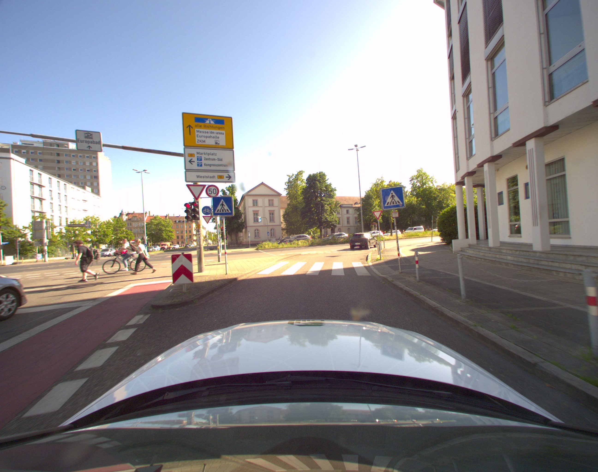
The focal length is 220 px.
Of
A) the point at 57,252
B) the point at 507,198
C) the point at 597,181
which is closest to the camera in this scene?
the point at 597,181

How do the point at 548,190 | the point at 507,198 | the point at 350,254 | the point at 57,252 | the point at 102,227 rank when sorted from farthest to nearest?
the point at 102,227 → the point at 57,252 → the point at 350,254 → the point at 507,198 → the point at 548,190

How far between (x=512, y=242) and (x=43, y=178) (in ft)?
251

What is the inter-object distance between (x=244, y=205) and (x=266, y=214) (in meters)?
8.09

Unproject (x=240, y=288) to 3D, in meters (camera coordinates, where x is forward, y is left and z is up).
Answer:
(6.56, 1.83, -1.56)

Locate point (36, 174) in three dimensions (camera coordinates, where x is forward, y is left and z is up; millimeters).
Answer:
(45990, 54890, 12184)

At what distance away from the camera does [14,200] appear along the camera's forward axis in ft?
132

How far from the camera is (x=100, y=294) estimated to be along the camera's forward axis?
21.9 ft

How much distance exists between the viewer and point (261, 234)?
56.9 meters

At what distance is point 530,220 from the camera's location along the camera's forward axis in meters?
7.01

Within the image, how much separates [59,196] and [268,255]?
66174 mm

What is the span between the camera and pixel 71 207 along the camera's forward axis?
189 ft

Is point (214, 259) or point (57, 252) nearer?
point (214, 259)

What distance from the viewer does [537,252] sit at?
22.7 ft

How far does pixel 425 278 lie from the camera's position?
22.1 feet

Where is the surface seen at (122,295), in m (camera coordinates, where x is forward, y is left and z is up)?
(6.34, 5.13, -1.71)

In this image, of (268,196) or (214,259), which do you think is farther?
(268,196)

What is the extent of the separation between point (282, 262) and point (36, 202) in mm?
63056

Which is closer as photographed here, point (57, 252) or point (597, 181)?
point (597, 181)

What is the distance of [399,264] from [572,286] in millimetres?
5892

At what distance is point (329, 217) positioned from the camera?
51503 millimetres

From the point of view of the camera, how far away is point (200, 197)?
995cm

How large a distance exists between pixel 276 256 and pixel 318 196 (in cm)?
3950
